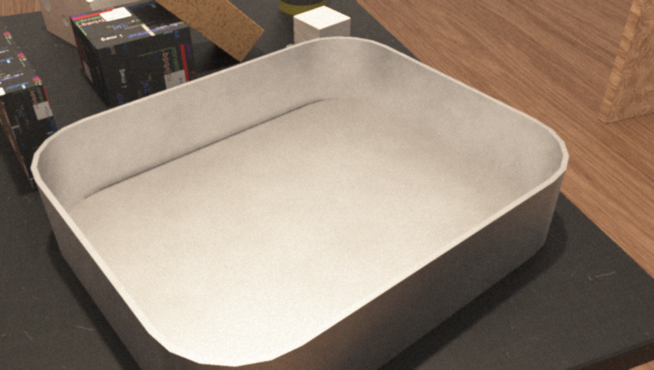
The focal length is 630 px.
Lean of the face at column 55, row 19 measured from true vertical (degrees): 0
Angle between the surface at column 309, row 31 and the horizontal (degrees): 90
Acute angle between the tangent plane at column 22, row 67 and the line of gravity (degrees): 90
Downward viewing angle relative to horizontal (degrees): 38
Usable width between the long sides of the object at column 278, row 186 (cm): 29.9
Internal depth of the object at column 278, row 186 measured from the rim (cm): 7.2
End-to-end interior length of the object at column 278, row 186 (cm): 35.3
